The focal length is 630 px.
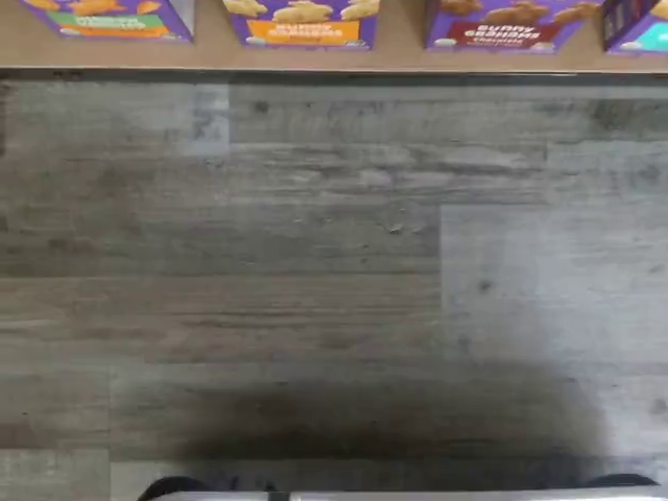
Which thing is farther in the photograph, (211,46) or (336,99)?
(336,99)

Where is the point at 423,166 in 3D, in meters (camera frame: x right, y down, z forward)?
(0.095, -0.113, 0.742)

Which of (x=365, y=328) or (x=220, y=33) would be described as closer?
(x=220, y=33)

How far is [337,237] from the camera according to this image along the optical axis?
0.74 metres

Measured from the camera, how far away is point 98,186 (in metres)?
0.74

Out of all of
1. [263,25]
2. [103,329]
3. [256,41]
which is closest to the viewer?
[263,25]

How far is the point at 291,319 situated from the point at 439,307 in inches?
6.90

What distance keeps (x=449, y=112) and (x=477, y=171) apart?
7.8cm

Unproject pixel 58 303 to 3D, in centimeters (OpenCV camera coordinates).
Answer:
(-33.1, 4.8, 73.8)

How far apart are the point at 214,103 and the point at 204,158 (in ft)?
0.21

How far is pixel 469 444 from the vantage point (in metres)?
0.74

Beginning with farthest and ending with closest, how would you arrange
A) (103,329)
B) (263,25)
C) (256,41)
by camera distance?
1. (103,329)
2. (256,41)
3. (263,25)

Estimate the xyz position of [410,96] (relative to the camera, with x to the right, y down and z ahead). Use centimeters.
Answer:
(8.0, -19.5, 74.4)

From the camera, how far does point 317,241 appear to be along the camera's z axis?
740 millimetres

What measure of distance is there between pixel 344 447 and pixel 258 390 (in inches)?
4.75

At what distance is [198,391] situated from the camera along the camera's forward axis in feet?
2.42

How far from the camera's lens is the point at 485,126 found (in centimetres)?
74.4

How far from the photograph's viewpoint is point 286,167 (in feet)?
2.43

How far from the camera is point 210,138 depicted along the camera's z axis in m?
0.74

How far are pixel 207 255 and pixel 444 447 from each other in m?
0.36

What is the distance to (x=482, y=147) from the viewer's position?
743 millimetres

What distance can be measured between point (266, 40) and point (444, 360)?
40.5cm

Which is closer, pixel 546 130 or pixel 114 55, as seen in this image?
pixel 114 55
